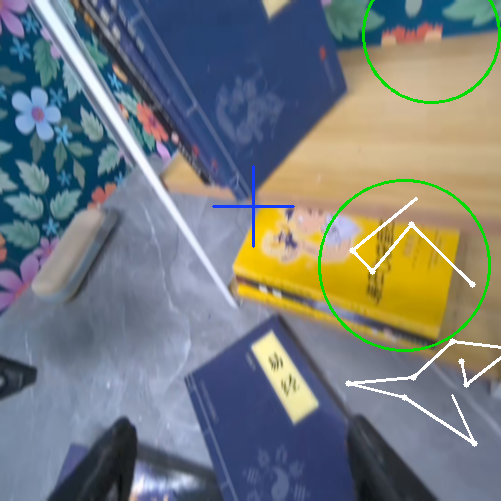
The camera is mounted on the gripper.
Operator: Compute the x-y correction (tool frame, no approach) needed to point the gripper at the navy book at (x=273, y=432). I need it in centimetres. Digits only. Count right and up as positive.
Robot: (3.9, -20.5)
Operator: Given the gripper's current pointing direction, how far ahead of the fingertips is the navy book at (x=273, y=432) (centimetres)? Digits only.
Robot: 14.3
